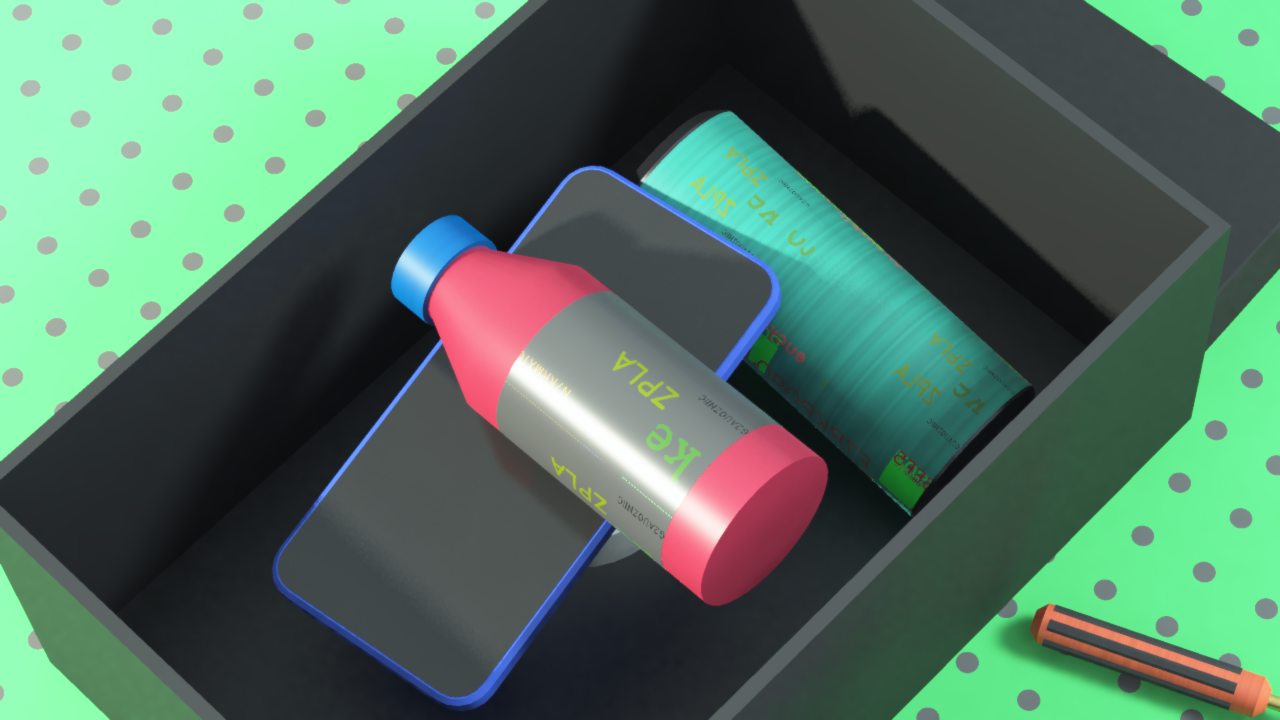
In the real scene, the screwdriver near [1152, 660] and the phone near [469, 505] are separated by 20.9 cm, point to point.
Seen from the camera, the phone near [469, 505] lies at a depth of 100.2 cm.
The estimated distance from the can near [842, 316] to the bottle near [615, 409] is 10.2 cm.
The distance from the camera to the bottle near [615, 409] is 95.0 cm.
